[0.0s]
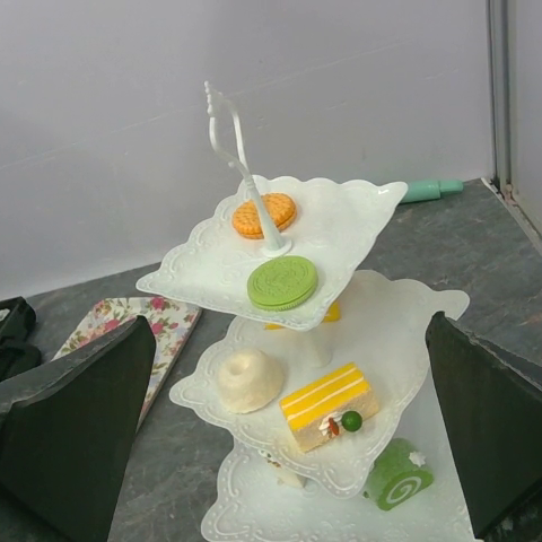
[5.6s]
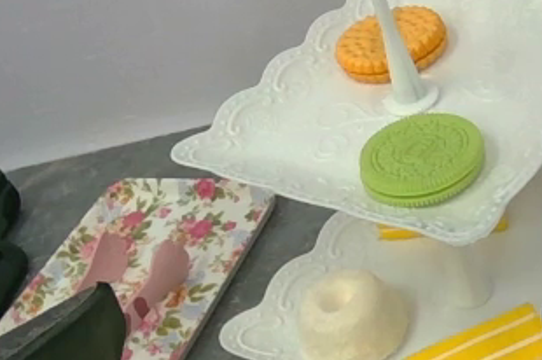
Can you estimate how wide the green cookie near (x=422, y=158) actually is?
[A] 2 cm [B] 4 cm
[B] 4 cm
